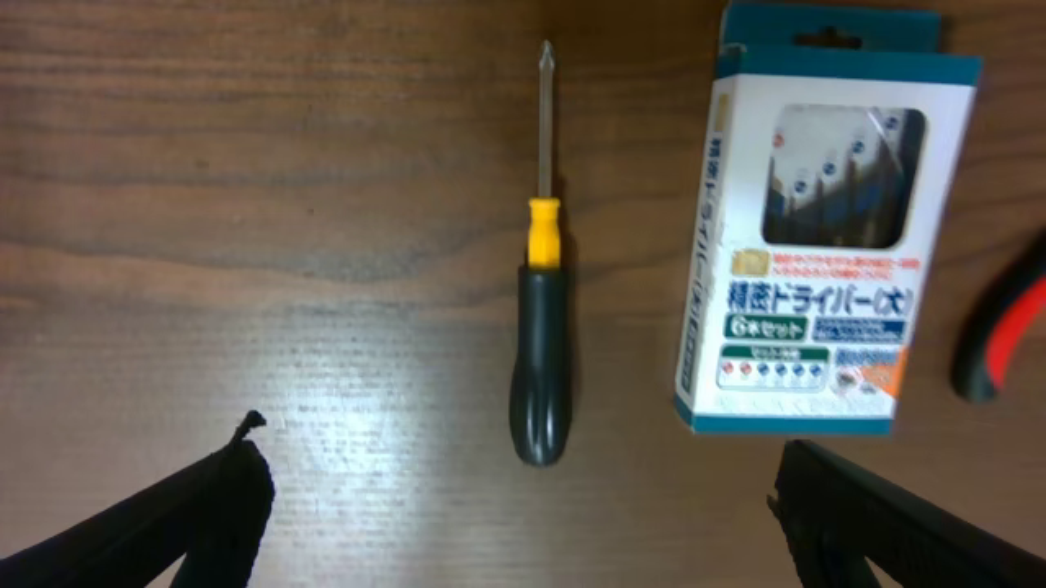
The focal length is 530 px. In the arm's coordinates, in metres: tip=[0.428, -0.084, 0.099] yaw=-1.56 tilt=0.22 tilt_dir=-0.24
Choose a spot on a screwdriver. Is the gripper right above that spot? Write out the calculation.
Screwdriver: pixel (540, 400)
Where the gripper would land: (503, 323)
Gap right in the image ~ 0.013 m
Gap up in the image ~ -0.025 m
Image right, in the arm's axes = (cos(yaw), sin(yaw)) = (cos(-1.56), sin(-1.56)) = (0.011, -1.000)
Image up, in the arm's axes = (-sin(yaw), cos(yaw)) = (1.000, 0.011)
Move = gap right * image right + gap up * image up = 0.013 * (0.011, -1.000) + (-0.025) * (1.000, 0.011) = (-0.025, -0.013) m
Goal = tip + move = (0.428, -0.084) + (-0.025, -0.013) = (0.403, -0.097) m
Length of the move = sqrt((-0.025)**2 + (-0.013)**2) = 0.028 m
Lined up (within 0.02 m)? 0.028 >= 0.02, so no
